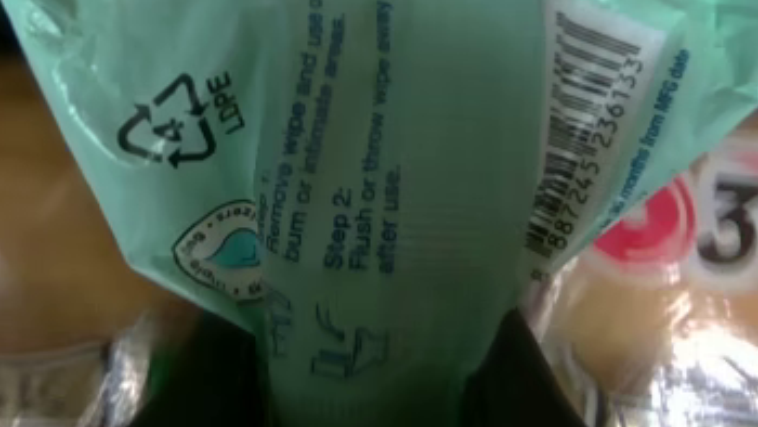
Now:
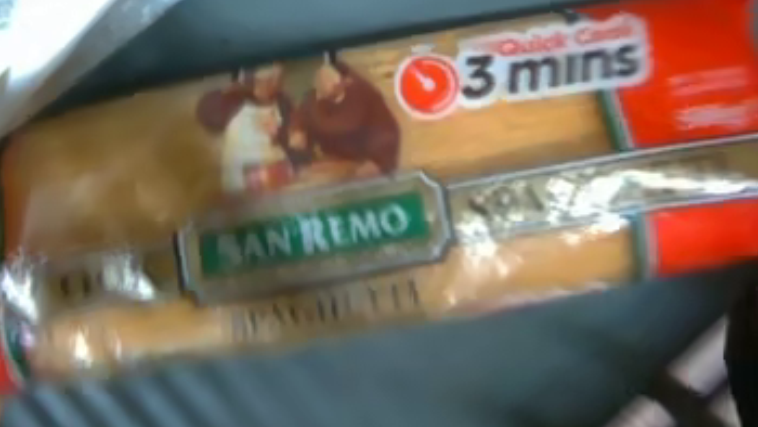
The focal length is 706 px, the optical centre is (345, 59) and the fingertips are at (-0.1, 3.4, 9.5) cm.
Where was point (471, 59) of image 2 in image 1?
[724, 184]
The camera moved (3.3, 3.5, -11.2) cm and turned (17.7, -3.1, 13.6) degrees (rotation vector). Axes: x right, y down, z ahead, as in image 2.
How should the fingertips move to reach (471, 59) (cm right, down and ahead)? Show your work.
Same point in image 1: (724, 184)
Lens distortion: small
Corrected for the turn = (724, 184) rotated by (-17.7, 3.1, -13.6) degrees = (861, 321)
Shift in x = 861 - 471 = 390 px
Pixels from centre = 861 - 345 = 516 px
Depth = (focal length * move right - pixels from centre * move ahead) / shift = (706 * 3.3 - 516 * (-11.2)) / 390 = (2329.8 - (-5779.2)) / 390 = 8109 / 390 = 20.8 cm
Right of the camera = (x - centre x) * depth / focal length = (471 - 345) * 20.8 / 706 = 3.7 cm
Down from the camera = (y - centre y) * depth / focal length = (59 - 59) * 20.8 / 706 = 0.0 cm
From the fingertips = (right, down, depth) - fingertips = (3.7, 0.0, 20.8) - (-0.1, 3.4, 9.5) = (3.8, -3.4, 11.3) cm
Would closing now pinch that exact spot? no
